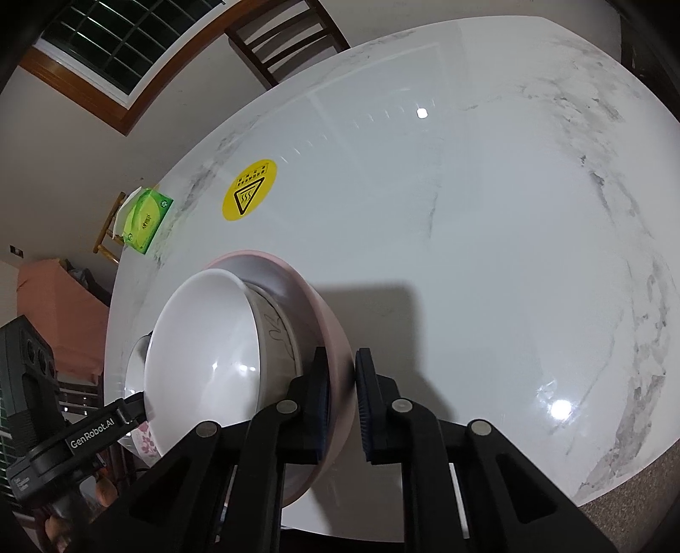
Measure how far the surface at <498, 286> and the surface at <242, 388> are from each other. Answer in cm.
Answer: Close to 18.4 cm.
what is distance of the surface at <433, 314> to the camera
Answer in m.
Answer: Close to 0.165 m.
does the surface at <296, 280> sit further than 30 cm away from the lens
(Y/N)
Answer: N
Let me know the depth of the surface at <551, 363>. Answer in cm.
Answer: Looks like 11.8 cm.
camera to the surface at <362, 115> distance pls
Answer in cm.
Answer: About 26.1 cm.
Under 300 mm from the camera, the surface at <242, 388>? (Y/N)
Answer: Y
